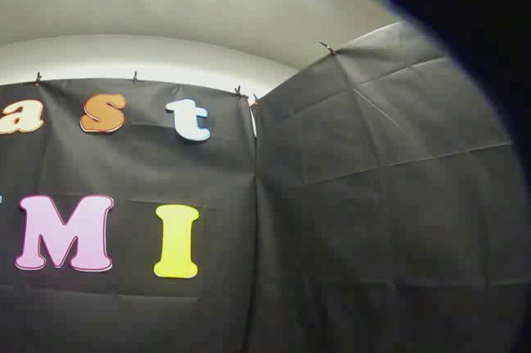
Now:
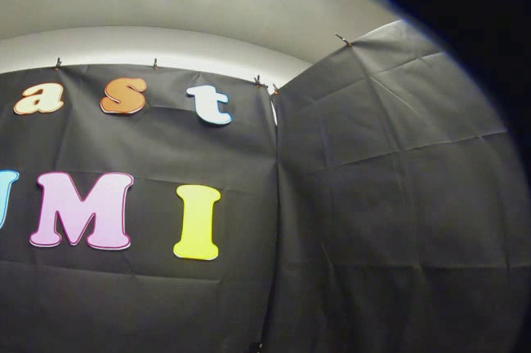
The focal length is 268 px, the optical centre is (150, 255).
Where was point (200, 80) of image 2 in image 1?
[180, 93]
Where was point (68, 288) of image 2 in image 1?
[54, 308]
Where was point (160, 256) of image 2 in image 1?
[141, 276]
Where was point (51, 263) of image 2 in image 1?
[37, 285]
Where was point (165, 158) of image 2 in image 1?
[144, 178]
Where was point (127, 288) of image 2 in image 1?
[111, 307]
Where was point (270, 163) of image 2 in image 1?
[249, 179]
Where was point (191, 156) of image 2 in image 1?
[170, 175]
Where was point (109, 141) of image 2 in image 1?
[89, 161]
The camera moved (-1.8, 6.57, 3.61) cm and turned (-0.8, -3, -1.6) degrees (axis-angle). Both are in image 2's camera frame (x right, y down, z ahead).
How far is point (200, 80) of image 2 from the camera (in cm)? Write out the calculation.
Match in image 1: (180, 93)
Lens distortion: too large to triangulate
Depth by eye: about 101.7 cm
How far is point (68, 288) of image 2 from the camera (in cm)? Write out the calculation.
Match in image 1: (54, 308)
Lens distortion: too large to triangulate
Depth by eye: about 86.3 cm
